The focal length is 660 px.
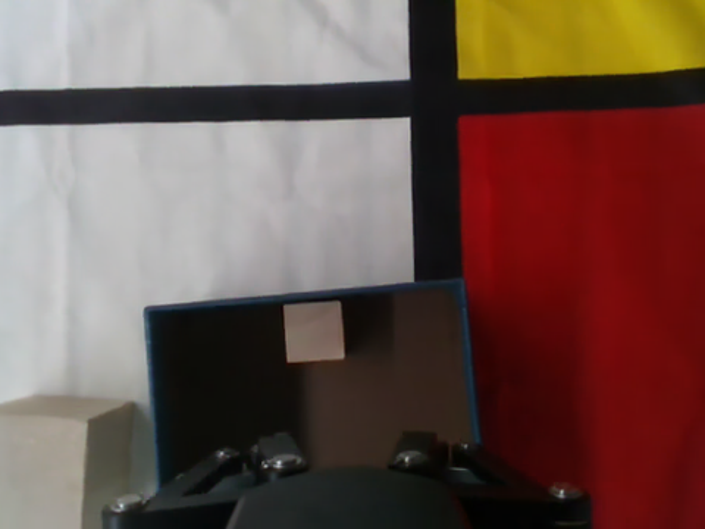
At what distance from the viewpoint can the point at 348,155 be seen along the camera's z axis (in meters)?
0.37

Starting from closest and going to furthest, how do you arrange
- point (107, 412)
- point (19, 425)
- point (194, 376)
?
point (19, 425), point (107, 412), point (194, 376)

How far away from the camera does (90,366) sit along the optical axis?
14.49 inches

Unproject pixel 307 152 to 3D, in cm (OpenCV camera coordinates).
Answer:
(-2.5, -6.3, 37.3)

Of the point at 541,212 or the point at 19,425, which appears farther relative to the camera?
the point at 541,212

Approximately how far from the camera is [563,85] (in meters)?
0.37

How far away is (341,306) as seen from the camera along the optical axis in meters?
0.36

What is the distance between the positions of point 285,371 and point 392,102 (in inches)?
6.36

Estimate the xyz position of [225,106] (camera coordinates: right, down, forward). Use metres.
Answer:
(-0.072, -0.089, 0.375)

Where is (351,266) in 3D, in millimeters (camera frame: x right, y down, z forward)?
(0, 1, 369)

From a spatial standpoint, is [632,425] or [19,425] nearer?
[19,425]

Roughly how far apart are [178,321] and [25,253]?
0.358 ft

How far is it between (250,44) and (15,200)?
15.8cm

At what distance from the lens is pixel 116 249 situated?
14.63 inches

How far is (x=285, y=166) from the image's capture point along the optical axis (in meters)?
0.37

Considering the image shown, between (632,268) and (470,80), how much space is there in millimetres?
138

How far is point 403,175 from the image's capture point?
371 millimetres

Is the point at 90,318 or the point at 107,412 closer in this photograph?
the point at 107,412

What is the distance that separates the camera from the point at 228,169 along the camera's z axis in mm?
373

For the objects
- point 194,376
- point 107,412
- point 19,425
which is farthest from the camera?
point 194,376

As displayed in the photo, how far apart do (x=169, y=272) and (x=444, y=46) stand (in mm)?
200

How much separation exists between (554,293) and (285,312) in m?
0.15

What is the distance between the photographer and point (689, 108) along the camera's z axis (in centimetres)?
37.0
